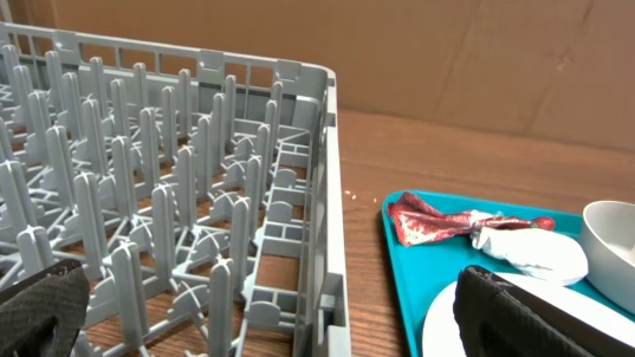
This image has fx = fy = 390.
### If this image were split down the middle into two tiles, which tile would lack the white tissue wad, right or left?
left

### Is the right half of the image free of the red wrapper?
no

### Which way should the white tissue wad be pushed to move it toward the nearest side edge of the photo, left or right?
right

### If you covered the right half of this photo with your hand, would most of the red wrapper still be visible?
no

